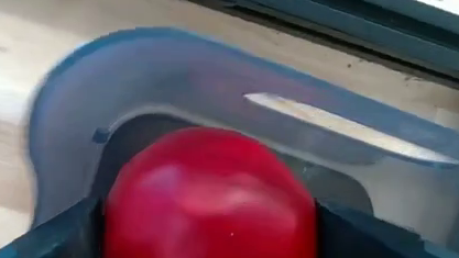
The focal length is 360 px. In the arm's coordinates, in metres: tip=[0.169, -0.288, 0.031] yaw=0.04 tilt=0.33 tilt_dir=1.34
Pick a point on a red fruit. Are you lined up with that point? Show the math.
Red fruit: at (208, 257)
Spot straight below the gripper: (212, 211)
Error right in the image ≈ -0.005 m
Error up in the image ≈ -0.007 m
Image right, in the arm's axes = (cos(yaw), sin(yaw)) = (cos(0.04), sin(0.04)) = (0.999, 0.040)
Image up, in the arm's axes = (-sin(yaw), cos(yaw)) = (-0.040, 0.999)
Move = error right * image right + error up * image up = -0.005 * (0.999, 0.040) + (-0.007) * (-0.040, 0.999) = (-0.005, -0.007) m
Goal = tip + move = (0.169, -0.288) + (-0.005, -0.007) = (0.164, -0.295) m
Length of the move = sqrt((-0.005)^2 + (-0.007)^2) = 0.009 m
Lined up (within 0.02 m)? 0.009 < 0.02, so yes
